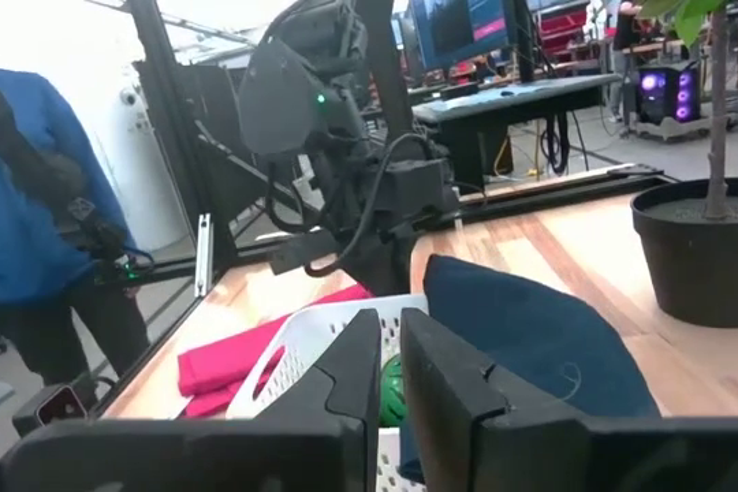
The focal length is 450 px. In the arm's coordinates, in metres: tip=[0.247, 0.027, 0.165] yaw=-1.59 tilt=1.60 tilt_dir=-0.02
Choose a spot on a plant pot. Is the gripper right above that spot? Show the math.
Plant pot: at (715, 260)
Where the gripper would land: below the picture
Offset right in the picture ~ 0.259 m
Offset up in the picture ~ 0.223 m
Picture right, in the arm's axes = (cos(yaw), sin(yaw)) = (cos(-1.59), sin(-1.59)) = (-0.019, -1.000)
Picture up, in the arm's axes = (-sin(yaw), cos(yaw)) = (1.000, -0.019)
Move = offset right * picture right + offset up * picture up = 0.259 * (-0.019, -1.000) + 0.223 * (1.000, -0.019) = (0.218, -0.263) m
Goal = tip + move = (0.247, 0.027) + (0.218, -0.263) = (0.465, -0.236) m
Length of the move = sqrt(0.218**2 + (-0.263)**2) = 0.342 m
Lined up (within 0.02 m)? 0.342 >= 0.02, so no
